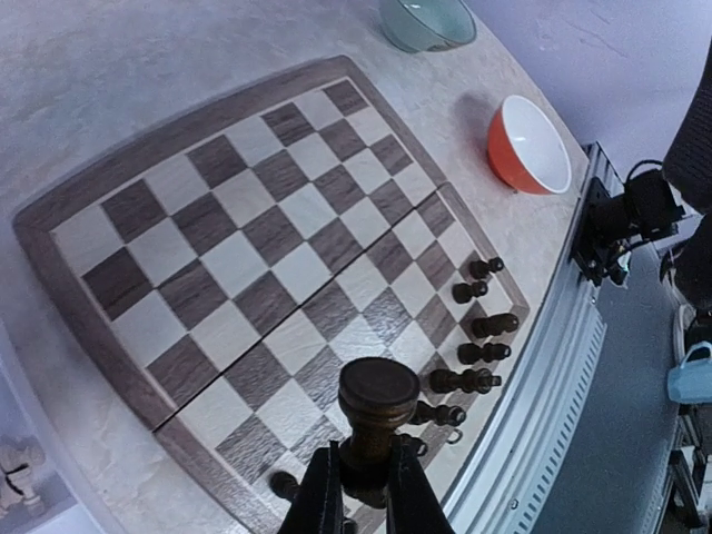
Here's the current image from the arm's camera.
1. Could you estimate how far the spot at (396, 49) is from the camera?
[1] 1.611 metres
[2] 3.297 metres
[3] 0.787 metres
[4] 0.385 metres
[4] 0.385 metres
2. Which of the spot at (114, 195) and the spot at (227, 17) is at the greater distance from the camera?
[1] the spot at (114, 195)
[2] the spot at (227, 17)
[2] the spot at (227, 17)
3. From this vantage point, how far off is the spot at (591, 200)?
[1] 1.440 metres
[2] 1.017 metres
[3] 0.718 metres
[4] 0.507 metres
[4] 0.507 metres
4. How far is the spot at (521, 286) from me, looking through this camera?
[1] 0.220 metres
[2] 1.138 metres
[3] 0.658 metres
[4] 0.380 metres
[4] 0.380 metres
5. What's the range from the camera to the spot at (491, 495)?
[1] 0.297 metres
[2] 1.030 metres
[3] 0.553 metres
[1] 0.297 metres
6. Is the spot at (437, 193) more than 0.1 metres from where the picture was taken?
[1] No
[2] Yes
[2] Yes
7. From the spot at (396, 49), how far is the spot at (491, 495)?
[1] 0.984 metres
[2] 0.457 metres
[2] 0.457 metres
